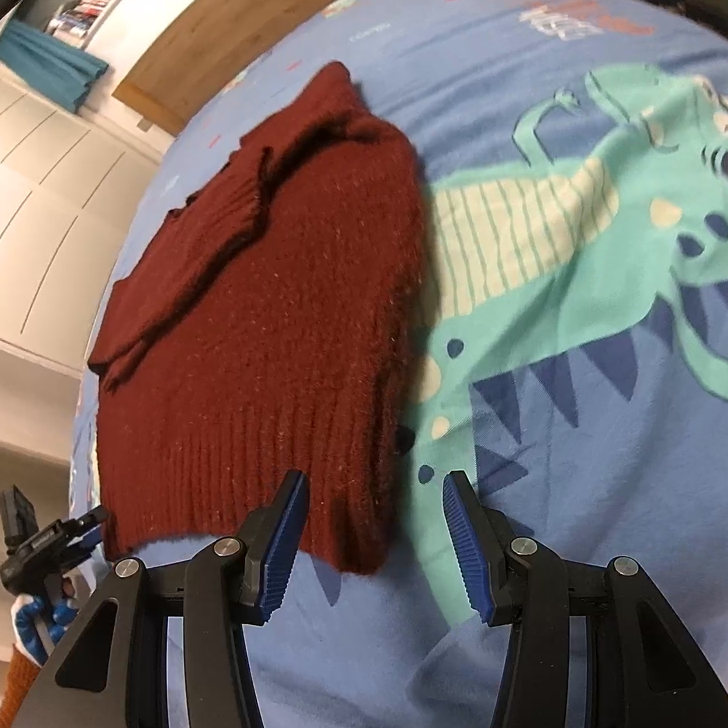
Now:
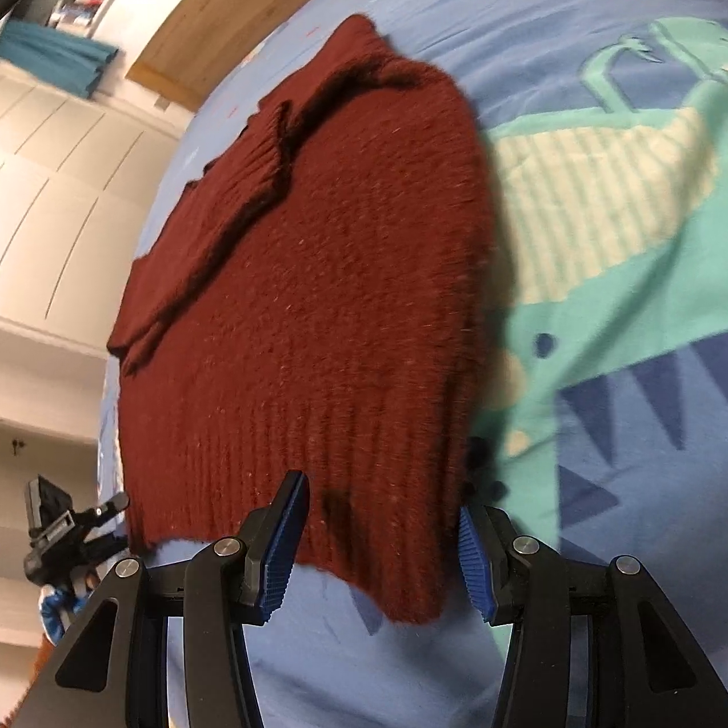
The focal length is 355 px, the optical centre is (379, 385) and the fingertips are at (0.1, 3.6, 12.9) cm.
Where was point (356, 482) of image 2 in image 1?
[315, 463]
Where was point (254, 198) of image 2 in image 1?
[237, 234]
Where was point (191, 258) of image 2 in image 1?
[176, 283]
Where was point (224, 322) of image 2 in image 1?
[206, 341]
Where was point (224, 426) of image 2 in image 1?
[205, 429]
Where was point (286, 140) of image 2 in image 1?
[265, 183]
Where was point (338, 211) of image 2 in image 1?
[307, 250]
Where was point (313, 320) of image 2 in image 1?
[284, 339]
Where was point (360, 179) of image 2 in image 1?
[326, 224]
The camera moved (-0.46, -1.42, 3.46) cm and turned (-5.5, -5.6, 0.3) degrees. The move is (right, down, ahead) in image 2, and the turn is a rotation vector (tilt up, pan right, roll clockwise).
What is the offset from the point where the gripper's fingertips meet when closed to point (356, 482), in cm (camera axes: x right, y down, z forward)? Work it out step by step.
Match in image 1: (315, 463)
Lens distortion: small
With the camera's turn undone = (315, 463) rotated by (5.5, 5.6, -0.3) degrees = (351, 427)
Disparity in y = 427 - 482 = -55 px
Pixels from centre = 427 - 385 = 42 px
Depth = (focal length * move down - pixels from centre * move ahead) / disparity = (355 * (-1.42) - 42 * 3.46) / (-55) = (-504.1 - 145.32) / (-55) = -649.42 / (-55) = 11.8 cm
Right of the camera = (x - centre x) * depth / focal length = (356 - 379) * 11.8 / 355 = -0.8 cm
Down from the camera = (y - centre y) * depth / focal length = (482 - 385) * 11.8 / 355 = 3.2 cm
Offset = (right, down, depth) - fingertips = (-0.8, 3.2, 11.8) - (0.1, 3.6, 12.9) = (-0.9, -0.4, -1.1) cm
Between the fingers? yes
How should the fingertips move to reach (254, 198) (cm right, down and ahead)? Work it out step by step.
Match in image 1: (237, 234)
Lens distortion: too large to triangulate
Depth by eye: about 18.8 cm
Right of the camera: about -7.7 cm
Down from the camera: about -11.6 cm
Offset = (right, down, depth) - fingertips = (-7.7, -11.6, 18.8) - (0.1, 3.6, 12.9) = (-7.8, -15.2, 5.9) cm
Between the fingers? no
